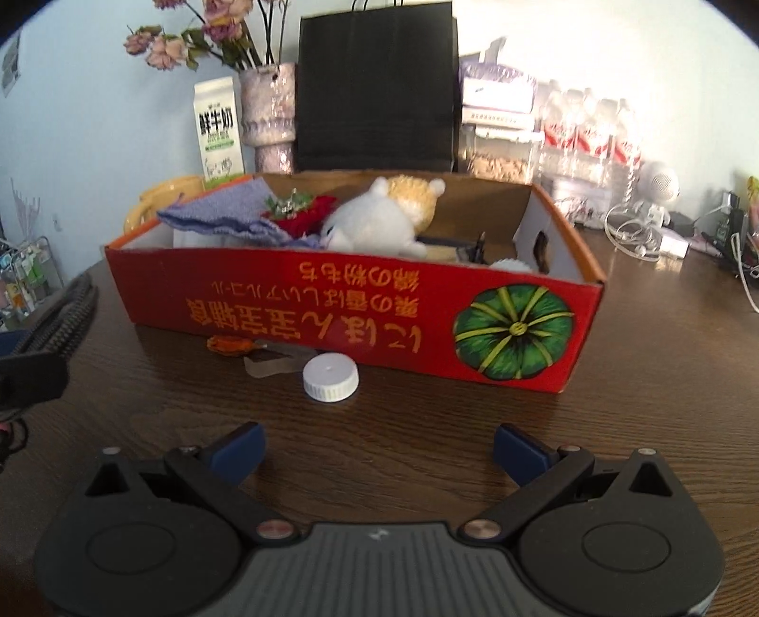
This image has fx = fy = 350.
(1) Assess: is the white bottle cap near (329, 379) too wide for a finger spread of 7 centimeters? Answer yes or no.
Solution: No
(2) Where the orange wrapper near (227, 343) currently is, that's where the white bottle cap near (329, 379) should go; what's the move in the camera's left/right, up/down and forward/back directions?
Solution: 7 centimeters left, then 2 centimeters up, then 2 centimeters forward
